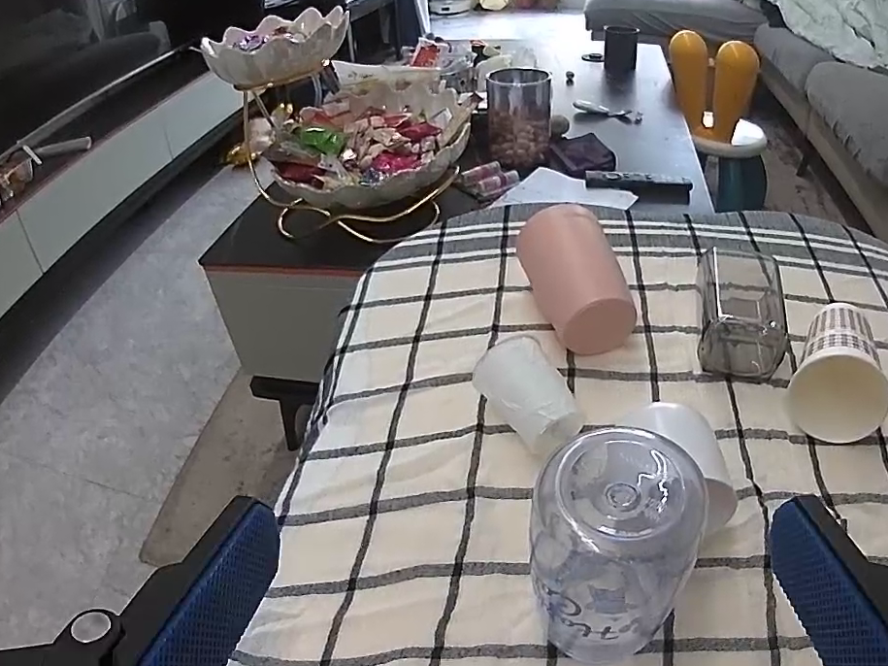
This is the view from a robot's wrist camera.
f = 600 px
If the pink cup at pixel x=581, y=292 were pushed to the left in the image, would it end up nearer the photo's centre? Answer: Yes
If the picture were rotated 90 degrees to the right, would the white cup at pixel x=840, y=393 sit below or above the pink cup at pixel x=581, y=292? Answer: Below
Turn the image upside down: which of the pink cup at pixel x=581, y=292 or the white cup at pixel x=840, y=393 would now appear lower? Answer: The pink cup
